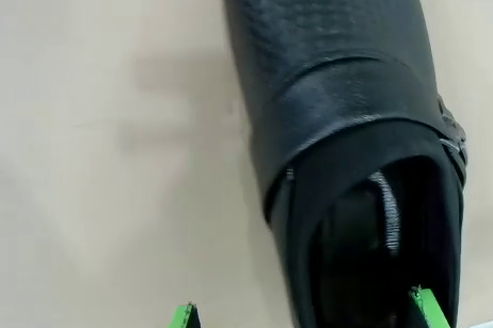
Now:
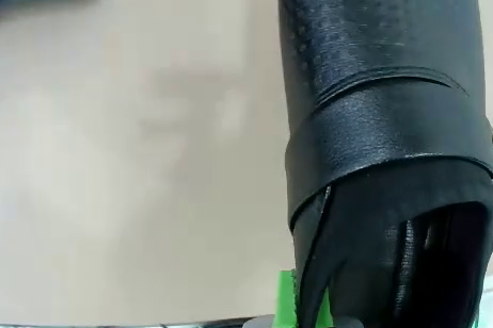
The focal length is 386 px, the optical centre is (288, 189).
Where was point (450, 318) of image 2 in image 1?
on the gripper
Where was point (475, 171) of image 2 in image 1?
on the gripper
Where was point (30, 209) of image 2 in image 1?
out of view
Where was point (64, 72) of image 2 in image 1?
out of view
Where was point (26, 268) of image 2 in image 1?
out of view
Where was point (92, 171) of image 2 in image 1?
out of view
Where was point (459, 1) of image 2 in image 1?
moved
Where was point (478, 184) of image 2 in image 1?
on the gripper
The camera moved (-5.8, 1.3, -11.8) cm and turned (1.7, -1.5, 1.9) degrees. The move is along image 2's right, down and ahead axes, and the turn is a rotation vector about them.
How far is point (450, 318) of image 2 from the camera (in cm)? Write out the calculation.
In image 1: it moves with the camera, so can't triangulate
Depth ≈ 11.6 cm
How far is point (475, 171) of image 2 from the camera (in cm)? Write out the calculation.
In image 1: it moves with the camera, so can't triangulate
Depth ≈ 9.1 cm
